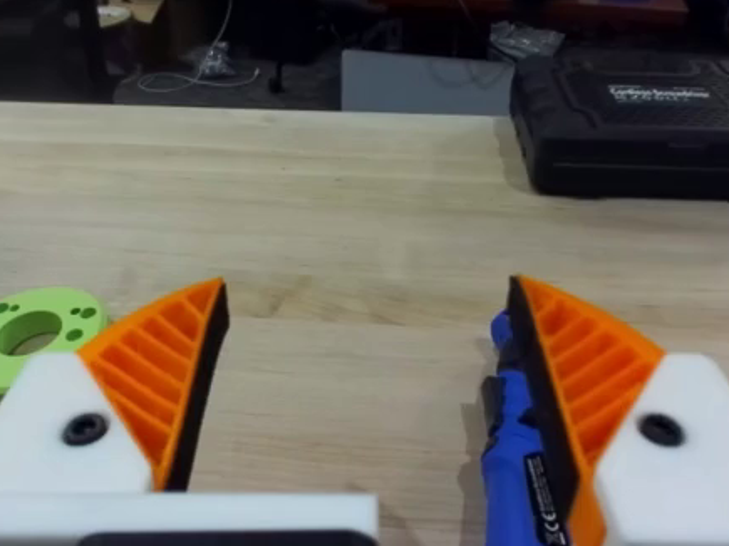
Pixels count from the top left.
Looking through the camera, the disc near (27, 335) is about 38.9 cm away.
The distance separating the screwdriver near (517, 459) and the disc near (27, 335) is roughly 30.7 cm.
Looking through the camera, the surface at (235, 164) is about 56.0 cm away.
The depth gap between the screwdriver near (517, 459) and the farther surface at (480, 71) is 118.3 cm.
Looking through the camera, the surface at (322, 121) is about 62.8 cm away.
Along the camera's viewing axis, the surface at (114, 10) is 285.5 cm out.
